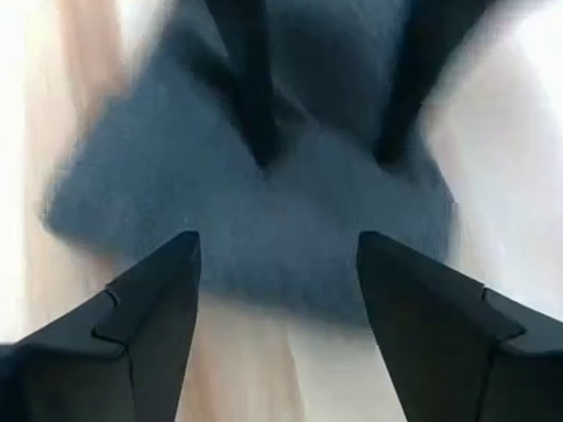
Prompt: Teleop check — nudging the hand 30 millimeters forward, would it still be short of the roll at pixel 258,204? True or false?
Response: True.

